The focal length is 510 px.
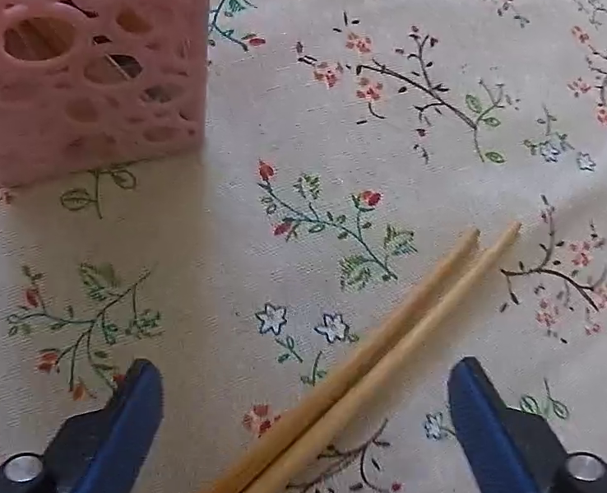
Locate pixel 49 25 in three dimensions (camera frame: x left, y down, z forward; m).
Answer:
(0.048, -0.042, 0.081)

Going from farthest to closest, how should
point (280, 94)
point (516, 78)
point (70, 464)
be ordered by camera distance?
point (516, 78)
point (280, 94)
point (70, 464)

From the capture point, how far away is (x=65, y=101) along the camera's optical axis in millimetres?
107

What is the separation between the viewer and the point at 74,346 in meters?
0.134

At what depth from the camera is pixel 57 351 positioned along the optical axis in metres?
0.133

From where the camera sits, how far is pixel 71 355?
13.4 cm

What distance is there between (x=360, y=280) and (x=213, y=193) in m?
0.052

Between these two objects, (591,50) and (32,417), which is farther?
(591,50)

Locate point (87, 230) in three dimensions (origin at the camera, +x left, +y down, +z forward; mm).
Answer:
(65, -5, 143)

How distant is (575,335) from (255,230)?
0.122 m

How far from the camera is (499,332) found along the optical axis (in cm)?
16.1

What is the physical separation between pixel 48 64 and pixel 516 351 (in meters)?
0.161

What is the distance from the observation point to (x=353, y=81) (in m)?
0.172

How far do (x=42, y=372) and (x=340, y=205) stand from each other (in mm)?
104

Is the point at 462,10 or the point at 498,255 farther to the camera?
the point at 462,10

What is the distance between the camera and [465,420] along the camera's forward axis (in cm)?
10.6

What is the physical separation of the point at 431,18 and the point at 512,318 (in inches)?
4.78

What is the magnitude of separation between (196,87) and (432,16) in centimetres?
11.7

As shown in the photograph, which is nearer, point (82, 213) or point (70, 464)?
point (70, 464)

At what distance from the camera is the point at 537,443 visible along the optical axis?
83 millimetres

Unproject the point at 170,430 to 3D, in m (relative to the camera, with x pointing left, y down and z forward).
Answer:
(0.038, 0.052, 0.134)

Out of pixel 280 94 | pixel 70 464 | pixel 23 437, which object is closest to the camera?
pixel 70 464

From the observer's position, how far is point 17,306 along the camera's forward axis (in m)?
0.133
